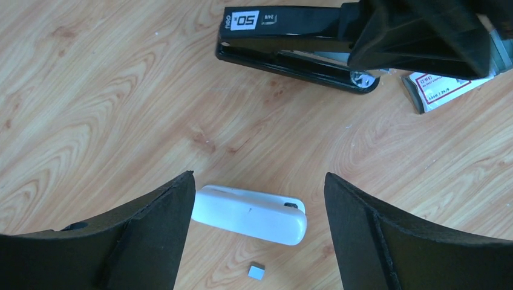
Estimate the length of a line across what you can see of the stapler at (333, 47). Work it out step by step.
Real span: about 17.8 cm
Edges: (216, 47), (490, 47)
Apparent span = 490 - 216 = 274 px
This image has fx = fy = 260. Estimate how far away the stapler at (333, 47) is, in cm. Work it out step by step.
Depth = focal length * real span / apparent span = 260 * 17.8 / 274 = 16.9 cm
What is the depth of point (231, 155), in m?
0.265
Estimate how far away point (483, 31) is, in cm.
11.4
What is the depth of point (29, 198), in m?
0.279
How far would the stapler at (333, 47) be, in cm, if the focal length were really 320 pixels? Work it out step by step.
Depth = focal length * real span / apparent span = 320 * 17.8 / 274 = 20.8 cm
